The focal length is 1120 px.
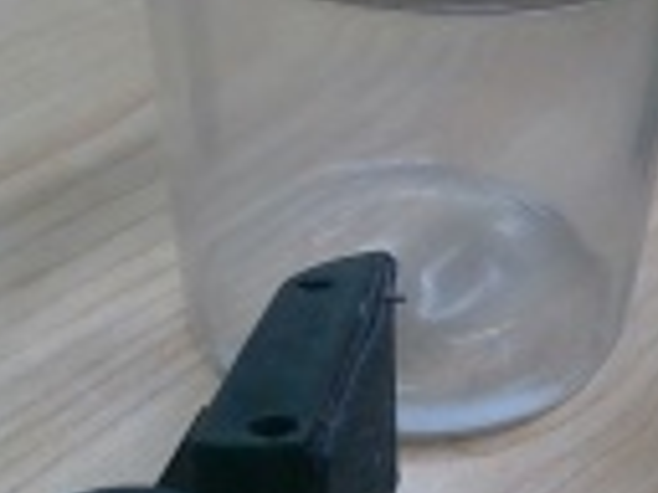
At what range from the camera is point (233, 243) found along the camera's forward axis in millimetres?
166

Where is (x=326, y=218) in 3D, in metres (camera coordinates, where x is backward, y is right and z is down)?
(-0.154, 0.000, -0.004)

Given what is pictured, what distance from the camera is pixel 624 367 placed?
18.7 centimetres

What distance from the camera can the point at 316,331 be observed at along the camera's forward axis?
0.09 metres

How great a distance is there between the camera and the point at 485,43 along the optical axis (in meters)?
0.13

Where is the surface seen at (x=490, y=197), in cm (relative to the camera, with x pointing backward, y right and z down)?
(-14.9, 2.2, -0.7)

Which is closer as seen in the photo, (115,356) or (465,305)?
(465,305)

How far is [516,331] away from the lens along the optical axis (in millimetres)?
165

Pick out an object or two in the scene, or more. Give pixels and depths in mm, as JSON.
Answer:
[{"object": "jar", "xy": [418, 53], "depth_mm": 133}]

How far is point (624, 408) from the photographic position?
0.18 m

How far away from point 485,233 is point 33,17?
167 millimetres

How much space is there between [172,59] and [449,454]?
72 mm

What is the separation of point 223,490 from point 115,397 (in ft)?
0.38

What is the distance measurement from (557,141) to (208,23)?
0.05 m

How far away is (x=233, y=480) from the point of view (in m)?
0.07

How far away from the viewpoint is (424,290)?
0.518ft

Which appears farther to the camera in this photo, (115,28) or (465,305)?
(115,28)

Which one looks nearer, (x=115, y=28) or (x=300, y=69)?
(x=300, y=69)
